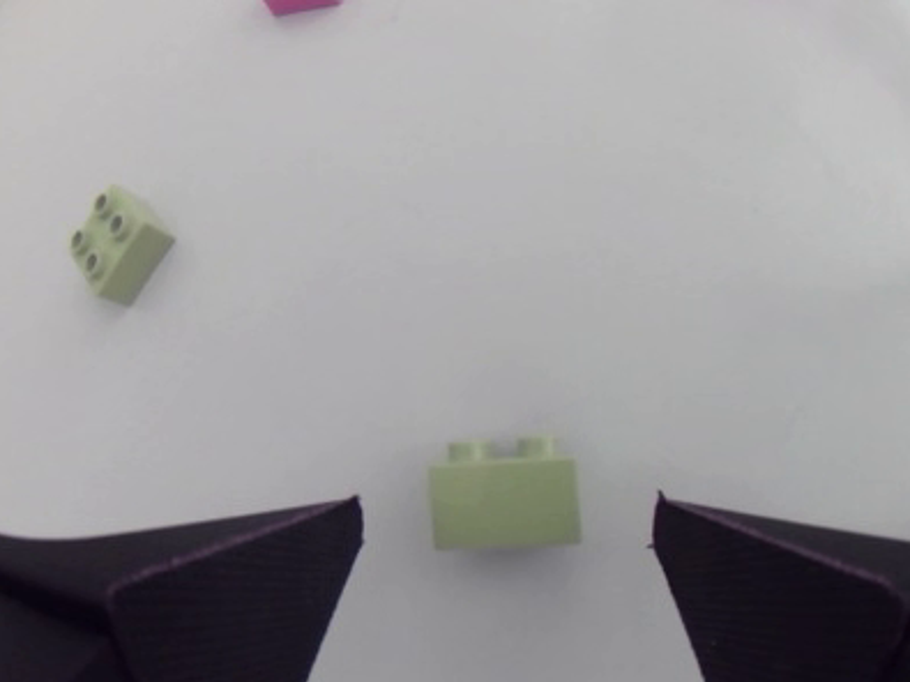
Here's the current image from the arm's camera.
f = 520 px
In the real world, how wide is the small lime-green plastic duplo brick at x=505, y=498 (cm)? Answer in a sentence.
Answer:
The true width of the small lime-green plastic duplo brick at x=505, y=498 is 1.9cm.
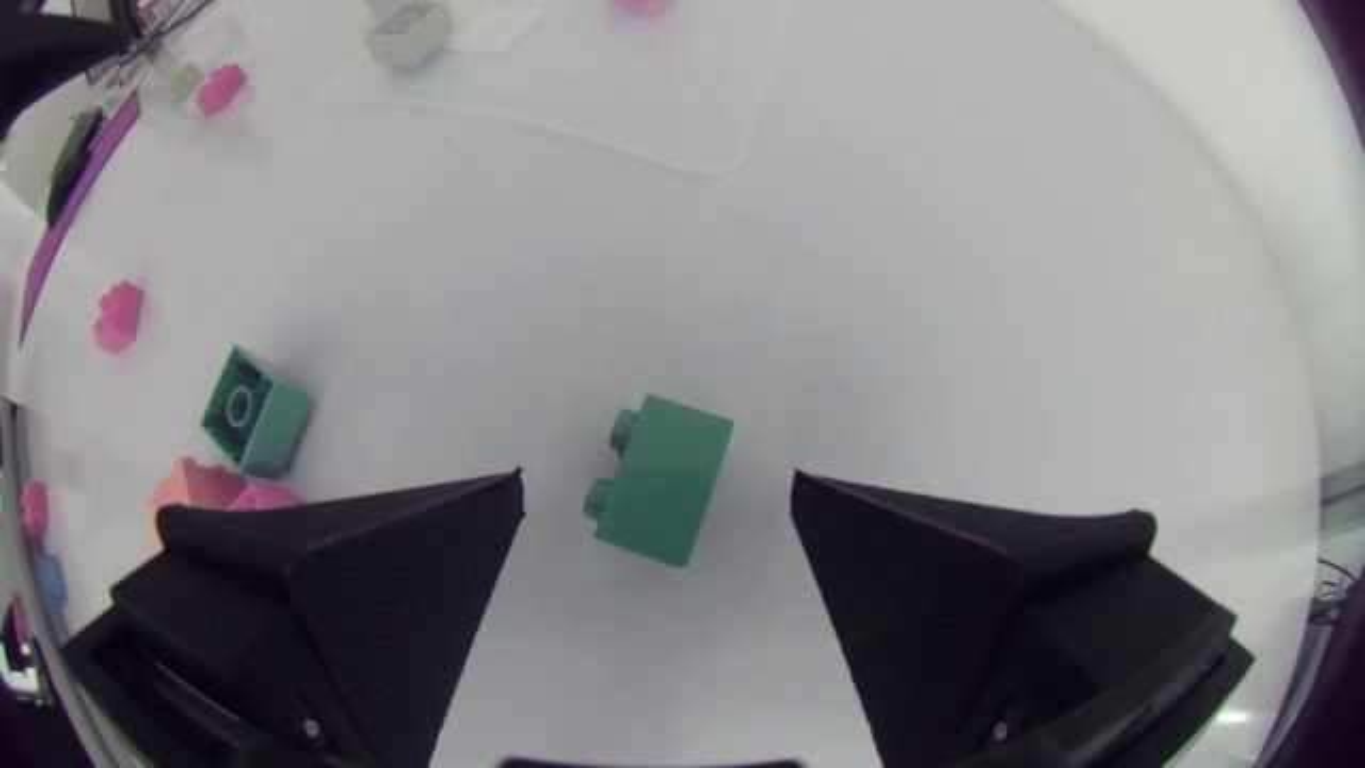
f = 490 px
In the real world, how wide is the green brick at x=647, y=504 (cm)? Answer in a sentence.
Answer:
The true width of the green brick at x=647, y=504 is 1.9cm.
